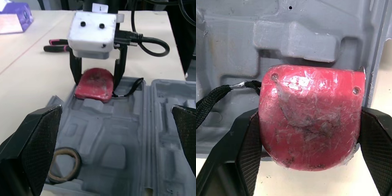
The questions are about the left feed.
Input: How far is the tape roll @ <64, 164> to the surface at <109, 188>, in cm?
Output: 6 centimetres.
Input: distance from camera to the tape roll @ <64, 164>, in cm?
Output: 19 centimetres.
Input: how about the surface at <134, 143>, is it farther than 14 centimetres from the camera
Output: Yes.
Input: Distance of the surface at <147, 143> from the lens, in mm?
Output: 192 millimetres.
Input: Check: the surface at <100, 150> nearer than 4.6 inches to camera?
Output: No.
